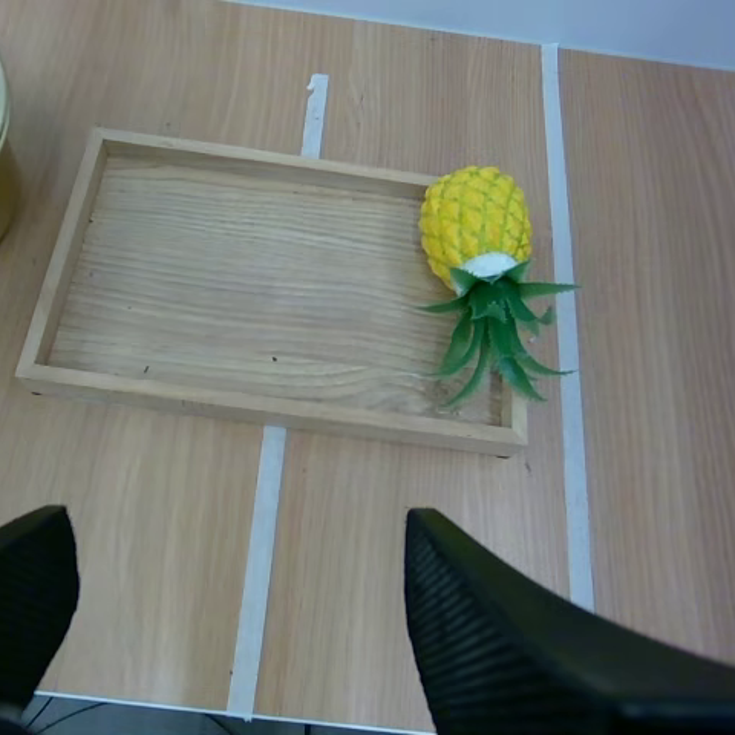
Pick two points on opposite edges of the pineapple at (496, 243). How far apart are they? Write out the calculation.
True size ≈ 11.3 cm
Edge pixels: (491, 167), (507, 382)
Apparent size = sqrt((507 - 491)^2 + (382 - 167)^2) = 216 px
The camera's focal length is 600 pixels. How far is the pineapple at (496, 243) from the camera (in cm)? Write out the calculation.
Distance = focal length * true size / apparent size = 600 * 11.3 / 216 = 31.4 cm
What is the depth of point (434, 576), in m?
0.097
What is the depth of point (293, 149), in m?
0.384
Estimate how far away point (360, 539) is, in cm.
30.4
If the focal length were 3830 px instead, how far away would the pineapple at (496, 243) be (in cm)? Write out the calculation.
Distance = focal length * true size / apparent size = 3830 * 11.3 / 216 = 200.4 cm
